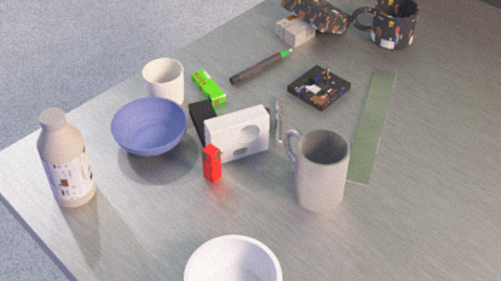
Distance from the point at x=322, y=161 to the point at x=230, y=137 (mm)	127
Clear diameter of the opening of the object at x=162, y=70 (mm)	59
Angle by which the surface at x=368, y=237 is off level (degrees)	0
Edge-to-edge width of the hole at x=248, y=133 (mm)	33
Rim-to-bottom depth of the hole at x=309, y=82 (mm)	7
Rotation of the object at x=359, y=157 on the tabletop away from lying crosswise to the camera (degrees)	71
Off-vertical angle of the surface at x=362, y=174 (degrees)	90
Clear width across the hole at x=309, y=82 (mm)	19
